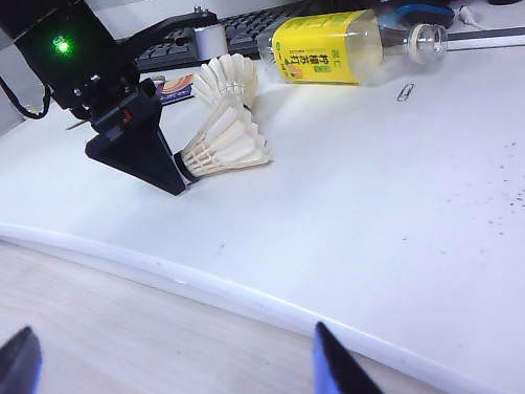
From the jaws, how far left or right is the bottle? (Unit: centimetres) Count right as positive.
10.4
I need to center on the yellow label. Shift left or right?
right
Quick check: fingertips to the yellow label, along the approach axis, how far? (Unit: centimetres)
35.7
